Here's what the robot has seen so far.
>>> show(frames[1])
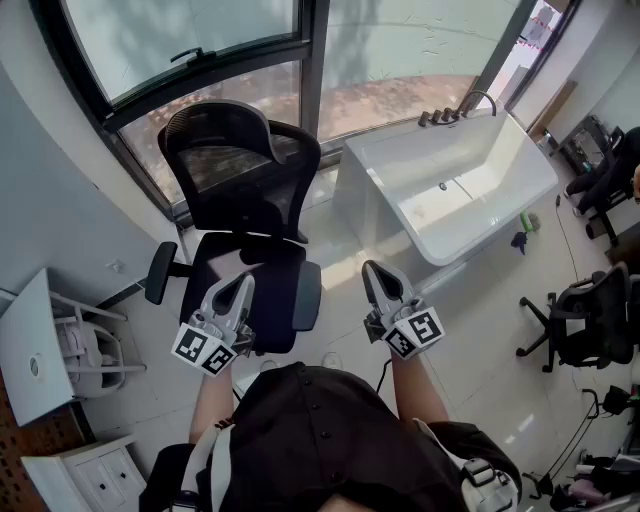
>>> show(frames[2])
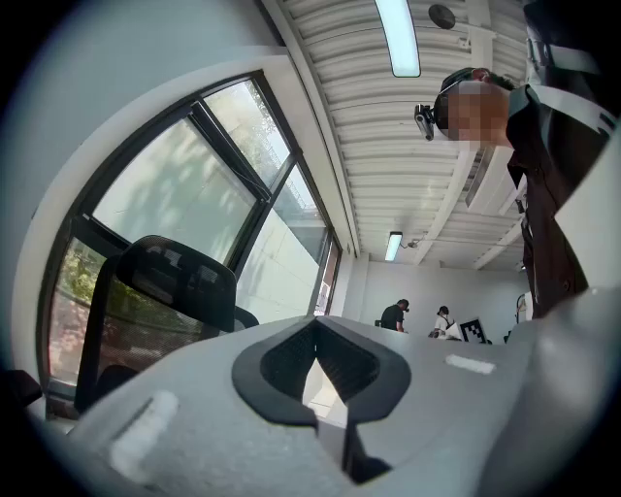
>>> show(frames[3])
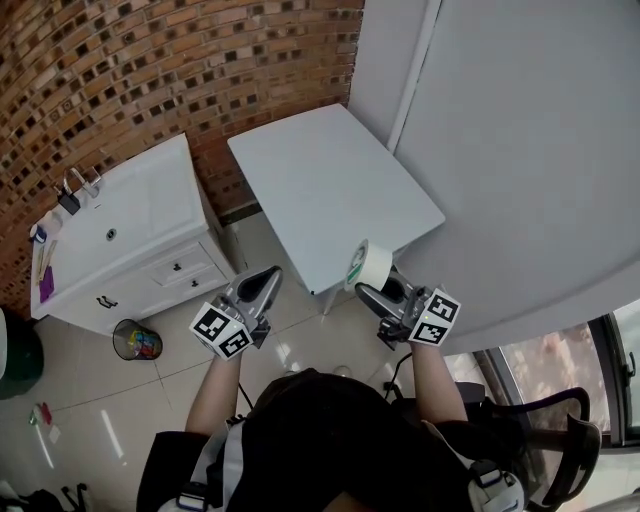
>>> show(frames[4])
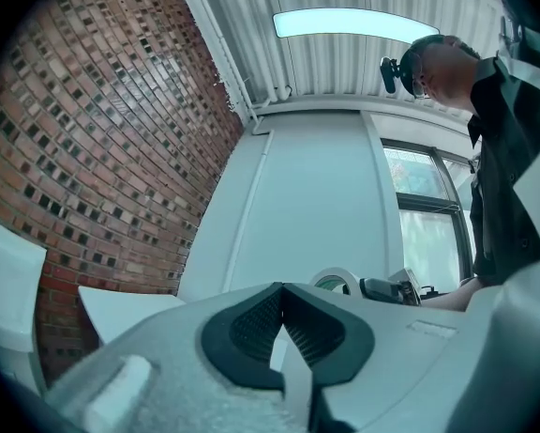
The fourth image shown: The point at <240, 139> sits 142 centimeters from the camera.
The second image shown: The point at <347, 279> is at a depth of 341 centimeters.
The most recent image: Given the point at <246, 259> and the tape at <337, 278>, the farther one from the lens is the point at <246, 259>.
